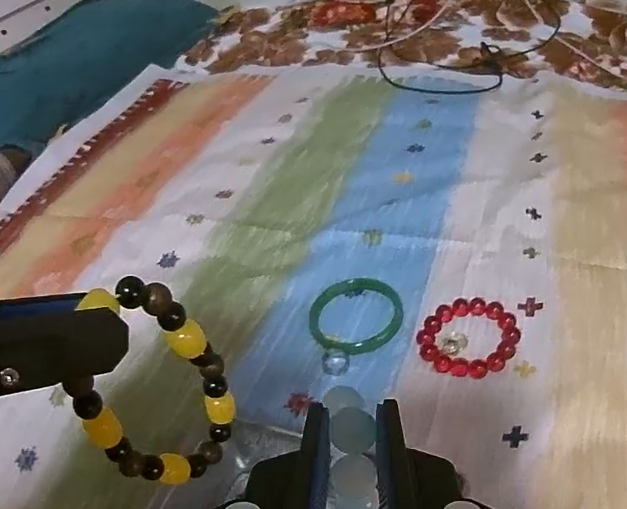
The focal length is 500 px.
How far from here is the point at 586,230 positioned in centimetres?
40.5

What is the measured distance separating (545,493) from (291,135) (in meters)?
0.512

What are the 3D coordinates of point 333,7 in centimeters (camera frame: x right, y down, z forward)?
(3.2, -52.5, 96.9)

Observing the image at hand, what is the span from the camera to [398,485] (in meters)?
0.084

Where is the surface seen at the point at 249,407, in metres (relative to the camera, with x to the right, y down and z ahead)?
(-0.045, 0.103, 0.330)

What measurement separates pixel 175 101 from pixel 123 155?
18.3 centimetres

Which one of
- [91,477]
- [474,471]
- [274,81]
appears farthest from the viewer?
[274,81]

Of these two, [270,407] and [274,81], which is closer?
[270,407]

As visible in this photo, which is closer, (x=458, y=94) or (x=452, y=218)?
(x=452, y=218)

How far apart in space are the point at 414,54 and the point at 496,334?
0.610 meters

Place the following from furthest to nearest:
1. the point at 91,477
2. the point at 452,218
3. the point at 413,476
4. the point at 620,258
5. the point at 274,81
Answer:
the point at 274,81, the point at 452,218, the point at 620,258, the point at 91,477, the point at 413,476

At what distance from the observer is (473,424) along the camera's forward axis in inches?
11.35

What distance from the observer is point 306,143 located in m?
0.610

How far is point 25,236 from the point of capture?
0.575 m

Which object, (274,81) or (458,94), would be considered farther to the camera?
(274,81)

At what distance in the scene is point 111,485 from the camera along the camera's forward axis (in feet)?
0.946

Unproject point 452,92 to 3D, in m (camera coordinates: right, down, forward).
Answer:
(0.194, -0.234, 0.670)

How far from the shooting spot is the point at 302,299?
1.330ft

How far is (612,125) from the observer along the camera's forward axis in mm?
554

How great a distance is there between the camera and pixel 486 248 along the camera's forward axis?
410mm

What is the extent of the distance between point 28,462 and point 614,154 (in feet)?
2.162

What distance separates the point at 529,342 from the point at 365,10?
0.840m

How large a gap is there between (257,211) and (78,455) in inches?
11.74
